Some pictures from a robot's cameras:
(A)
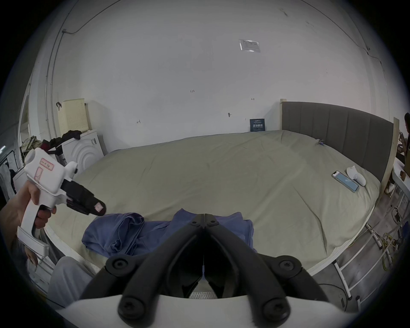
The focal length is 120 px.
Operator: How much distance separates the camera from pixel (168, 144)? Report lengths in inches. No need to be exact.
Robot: roughly 40in
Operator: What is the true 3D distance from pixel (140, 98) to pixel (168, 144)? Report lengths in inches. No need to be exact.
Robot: roughly 25in
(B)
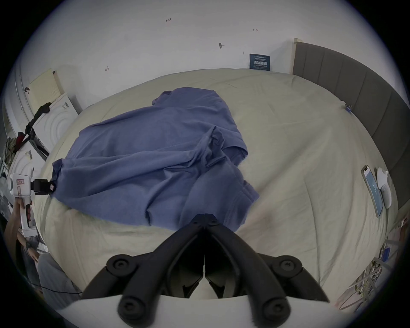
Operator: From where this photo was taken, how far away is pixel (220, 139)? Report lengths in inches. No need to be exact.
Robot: roughly 8in
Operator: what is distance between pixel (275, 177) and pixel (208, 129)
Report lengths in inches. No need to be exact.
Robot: roughly 6in
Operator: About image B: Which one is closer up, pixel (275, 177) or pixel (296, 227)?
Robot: pixel (296, 227)
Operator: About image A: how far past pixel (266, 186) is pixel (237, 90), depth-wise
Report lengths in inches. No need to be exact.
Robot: roughly 27in
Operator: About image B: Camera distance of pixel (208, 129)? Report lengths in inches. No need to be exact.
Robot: roughly 9in
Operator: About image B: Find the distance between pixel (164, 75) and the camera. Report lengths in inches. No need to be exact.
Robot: roughly 29in
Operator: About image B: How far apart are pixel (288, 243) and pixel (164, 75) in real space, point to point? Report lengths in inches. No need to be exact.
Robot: roughly 43in
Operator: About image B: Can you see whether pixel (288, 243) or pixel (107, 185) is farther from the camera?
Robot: pixel (107, 185)
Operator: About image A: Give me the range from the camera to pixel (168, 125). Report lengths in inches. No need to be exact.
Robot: roughly 47in
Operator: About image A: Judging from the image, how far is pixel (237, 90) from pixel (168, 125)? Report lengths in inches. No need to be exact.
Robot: roughly 32in
